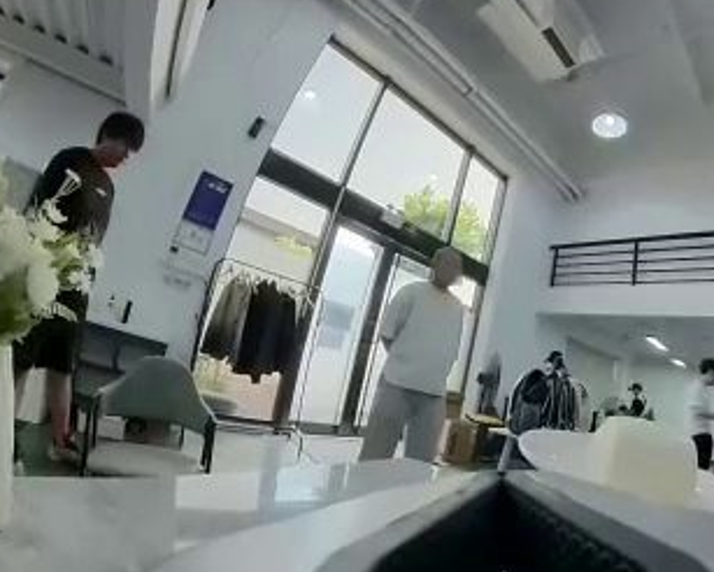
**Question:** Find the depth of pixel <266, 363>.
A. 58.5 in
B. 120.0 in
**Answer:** B

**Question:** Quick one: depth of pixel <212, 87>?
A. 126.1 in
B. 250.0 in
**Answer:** A

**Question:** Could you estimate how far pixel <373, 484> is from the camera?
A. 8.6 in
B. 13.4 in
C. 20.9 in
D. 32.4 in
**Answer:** D

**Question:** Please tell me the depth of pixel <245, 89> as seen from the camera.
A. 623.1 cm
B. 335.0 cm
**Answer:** B

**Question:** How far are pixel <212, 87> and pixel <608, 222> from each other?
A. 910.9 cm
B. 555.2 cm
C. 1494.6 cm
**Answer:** B

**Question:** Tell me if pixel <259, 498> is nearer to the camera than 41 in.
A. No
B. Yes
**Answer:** B

